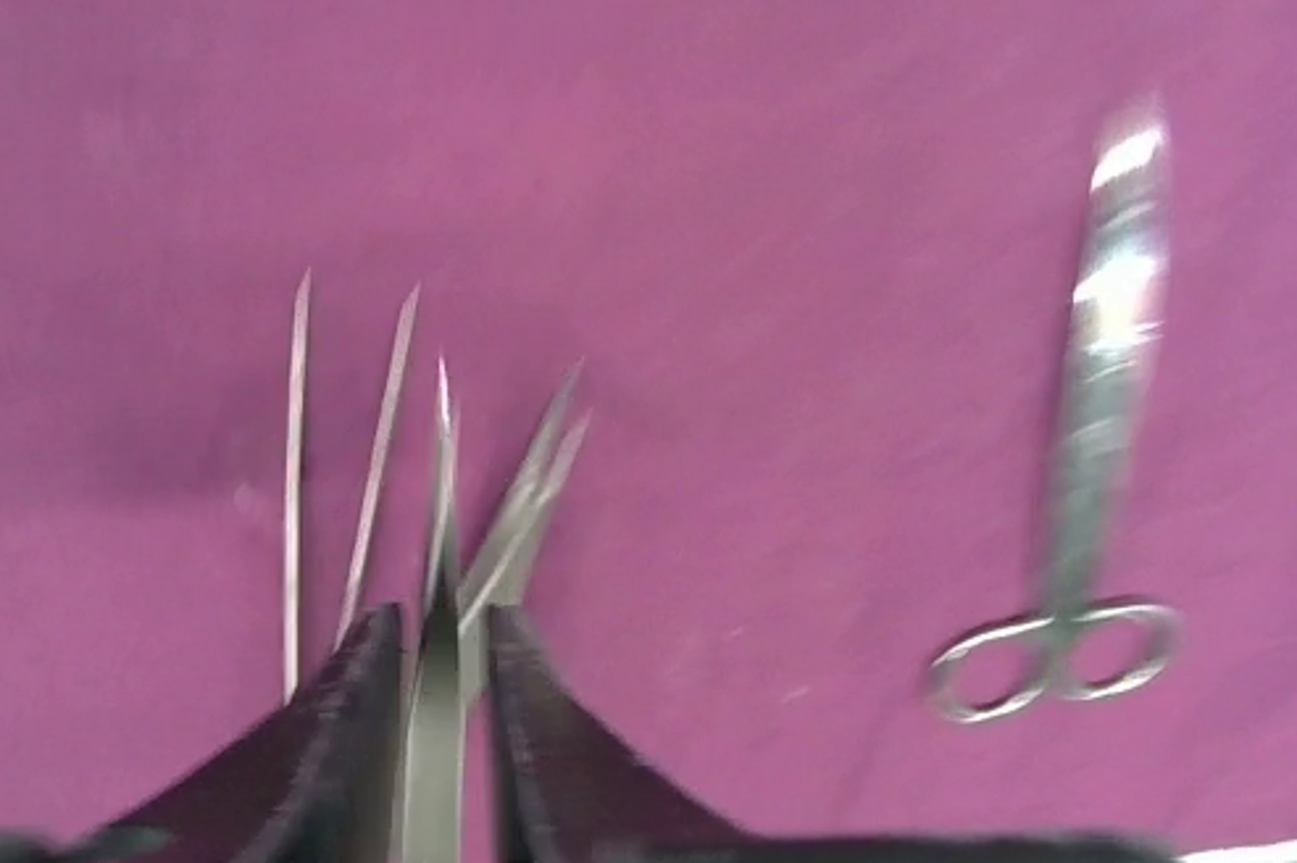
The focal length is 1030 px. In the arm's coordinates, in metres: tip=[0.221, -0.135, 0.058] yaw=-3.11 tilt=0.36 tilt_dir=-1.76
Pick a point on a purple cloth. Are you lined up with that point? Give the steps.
Purple cloth: at (706, 98)
Spot straight below the gripper: (436, 466)
Error right in the picture ≈ 0.043 m
Error up in the picture ≈ 0.064 m
Picture right, in the arm's axes = (cos(yaw), sin(yaw)) = (cos(-3.11), sin(-3.11)) = (-1.000, -0.032)
Picture up, in the arm's axes = (-sin(yaw), cos(yaw)) = (0.032, -1.000)
Move = error right × picture right + error up × picture up = 0.043 × (-1.000, -0.032) + 0.064 × (0.032, -1.000) = (-0.041, -0.065) m
Target = tip + move = (0.221, -0.135) + (-0.041, -0.065) = (0.180, -0.200) m
Distance to move = √((-0.041)² + (-0.065)²) = 0.077 m
Lined up (within 0.02 m)? 0.077 ≥ 0.02, so no
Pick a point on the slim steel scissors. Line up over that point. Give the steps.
Slim steel scissors: at (1122, 280)
Spot straight below the gripper: (436, 466)
Error right in the picture ≈ 0.122 m
Error up in the picture ≈ 0.033 m
Picture right, in the arm's axes = (cos(yaw), sin(yaw)) = (cos(-3.11), sin(-3.11)) = (-1.000, -0.032)
Picture up, in the arm's axes = (-sin(yaw), cos(yaw)) = (0.032, -1.000)
Move = error right × picture right + error up × picture up = 0.122 × (-1.000, -0.032) + 0.033 × (0.032, -1.000) = (-0.121, -0.037) m
Target = tip + move = (0.221, -0.135) + (-0.121, -0.037) = (0.100, -0.172) m
Distance to move = √((-0.121)² + (-0.037)²) = 0.127 m
Lined up to begin with (within 0.02 m)? 0.127 ≥ 0.02, so no
